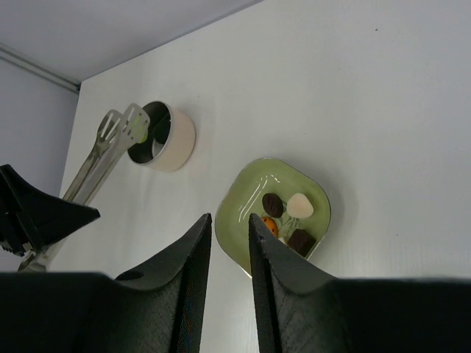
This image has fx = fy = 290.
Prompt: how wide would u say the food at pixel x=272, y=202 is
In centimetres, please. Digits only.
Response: 2.7

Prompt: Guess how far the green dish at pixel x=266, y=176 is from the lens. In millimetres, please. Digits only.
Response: 397

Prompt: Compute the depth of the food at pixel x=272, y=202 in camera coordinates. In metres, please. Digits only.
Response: 0.388

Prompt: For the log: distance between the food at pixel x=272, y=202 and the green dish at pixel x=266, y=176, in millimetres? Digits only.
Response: 38

